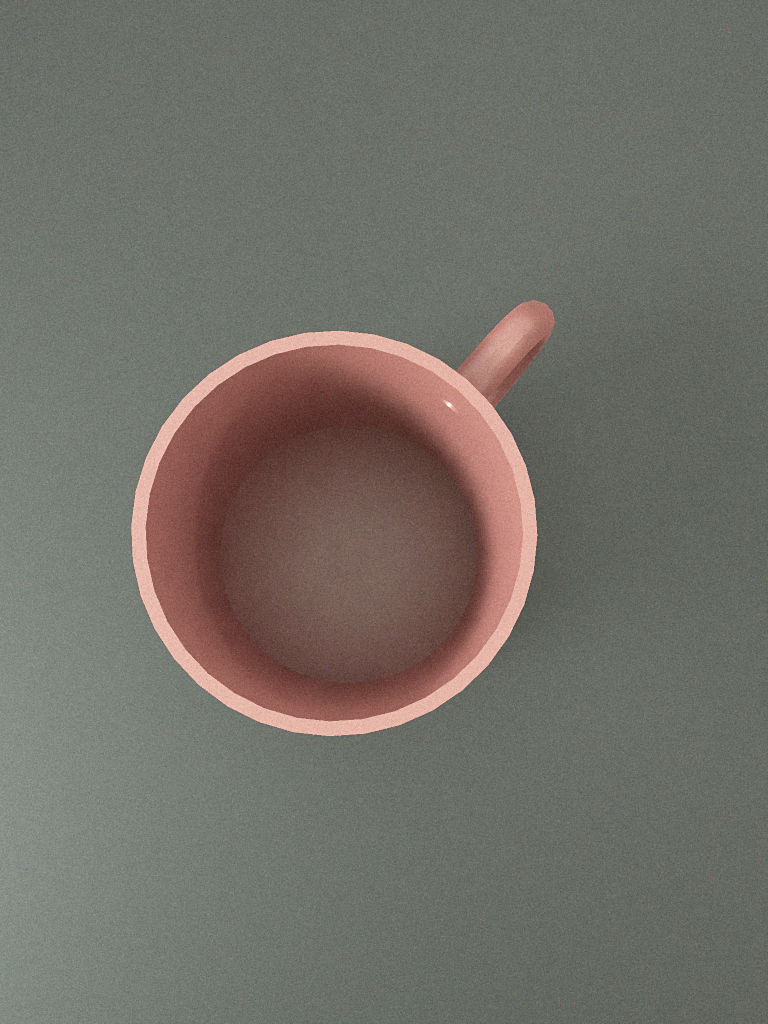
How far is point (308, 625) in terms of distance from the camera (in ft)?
1.127

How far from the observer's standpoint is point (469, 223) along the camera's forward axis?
1.174 feet

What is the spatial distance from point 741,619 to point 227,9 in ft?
0.835

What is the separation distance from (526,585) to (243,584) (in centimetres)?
13.2

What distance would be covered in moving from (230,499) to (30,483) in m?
0.065

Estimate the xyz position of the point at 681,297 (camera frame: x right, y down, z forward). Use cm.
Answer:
(9.4, -6.8, 35.6)

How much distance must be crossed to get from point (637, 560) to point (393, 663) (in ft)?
0.270

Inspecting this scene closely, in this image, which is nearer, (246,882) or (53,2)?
(246,882)

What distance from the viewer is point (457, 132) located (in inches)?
14.19

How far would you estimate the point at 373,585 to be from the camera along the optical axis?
1.131 ft

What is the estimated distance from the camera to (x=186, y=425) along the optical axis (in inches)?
9.54

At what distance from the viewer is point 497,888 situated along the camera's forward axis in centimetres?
34.1

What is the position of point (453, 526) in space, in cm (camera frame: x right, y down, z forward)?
(2.1, 0.4, 34.6)

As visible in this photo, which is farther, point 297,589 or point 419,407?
point 297,589

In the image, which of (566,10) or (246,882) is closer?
(246,882)

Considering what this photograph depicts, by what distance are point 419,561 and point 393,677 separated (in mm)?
37

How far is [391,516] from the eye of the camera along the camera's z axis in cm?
34.6

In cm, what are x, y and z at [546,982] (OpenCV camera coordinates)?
(4.9, 14.2, 33.9)

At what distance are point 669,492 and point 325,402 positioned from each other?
4.61 inches

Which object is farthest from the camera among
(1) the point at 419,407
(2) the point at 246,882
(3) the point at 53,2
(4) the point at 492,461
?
(3) the point at 53,2

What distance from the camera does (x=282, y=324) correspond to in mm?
355

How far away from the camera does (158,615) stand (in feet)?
0.769

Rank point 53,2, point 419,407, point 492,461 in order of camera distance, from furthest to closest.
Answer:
1. point 53,2
2. point 419,407
3. point 492,461
